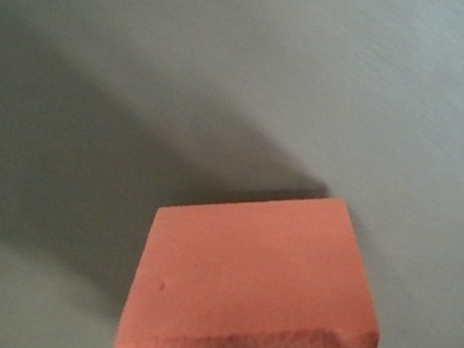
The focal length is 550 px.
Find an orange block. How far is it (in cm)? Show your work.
Position in the image: (249, 334)
Endpoints: (116, 342), (376, 342)
Size in pixels = 376 − 116 = 260 px
Real size ≈ 5.7 cm
Distance = focal length × real size / size in pixels = 550 × 5.7 / 260 = 12.1 cm
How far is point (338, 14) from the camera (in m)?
0.16
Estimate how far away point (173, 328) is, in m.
0.12
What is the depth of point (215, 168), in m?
0.18
